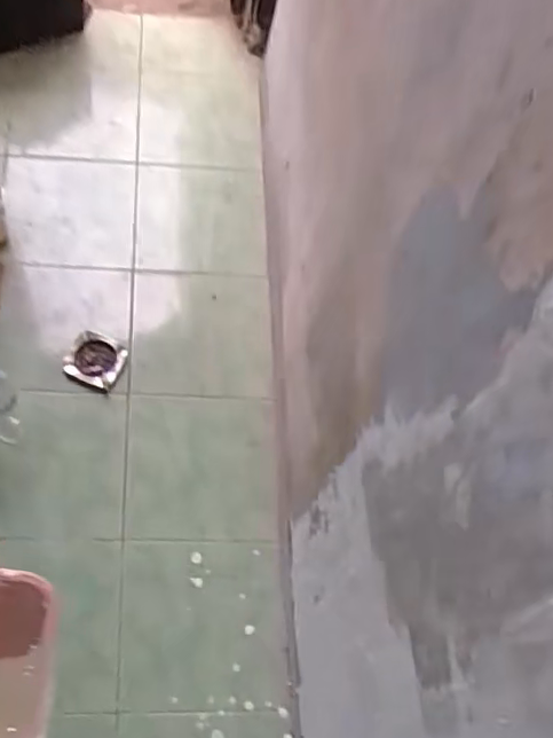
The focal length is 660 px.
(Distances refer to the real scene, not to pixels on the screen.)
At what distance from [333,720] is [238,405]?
604mm

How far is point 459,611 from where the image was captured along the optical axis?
588 mm

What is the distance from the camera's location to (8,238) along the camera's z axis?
4.450 ft

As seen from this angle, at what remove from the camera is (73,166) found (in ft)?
5.04

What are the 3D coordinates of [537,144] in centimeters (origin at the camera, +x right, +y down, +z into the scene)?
(18.5, -15.7, 53.2)

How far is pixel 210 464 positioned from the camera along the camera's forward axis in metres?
1.26

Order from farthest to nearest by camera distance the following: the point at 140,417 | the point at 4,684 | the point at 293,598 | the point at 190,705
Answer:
the point at 140,417 > the point at 293,598 > the point at 190,705 > the point at 4,684

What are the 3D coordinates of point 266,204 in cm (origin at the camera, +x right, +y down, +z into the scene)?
(-2.8, -32.7, 142.5)

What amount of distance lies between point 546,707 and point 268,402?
0.92 metres

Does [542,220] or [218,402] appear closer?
[542,220]

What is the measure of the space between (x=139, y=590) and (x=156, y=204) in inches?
32.99

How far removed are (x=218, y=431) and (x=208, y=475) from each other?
0.305 ft

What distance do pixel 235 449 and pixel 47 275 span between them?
0.52m

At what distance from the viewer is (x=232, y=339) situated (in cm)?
143.4

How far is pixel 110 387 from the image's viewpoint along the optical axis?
1.29 m

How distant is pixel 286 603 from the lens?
3.784 ft

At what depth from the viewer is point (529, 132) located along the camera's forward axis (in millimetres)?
541

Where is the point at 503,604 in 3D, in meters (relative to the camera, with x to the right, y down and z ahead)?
(0.178, 0.188, 0.524)

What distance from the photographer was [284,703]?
3.534ft

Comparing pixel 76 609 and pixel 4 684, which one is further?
pixel 76 609

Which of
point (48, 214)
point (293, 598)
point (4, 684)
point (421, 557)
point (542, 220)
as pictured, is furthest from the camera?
point (48, 214)

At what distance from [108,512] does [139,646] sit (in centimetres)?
25.0

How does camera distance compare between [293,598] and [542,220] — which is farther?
[293,598]
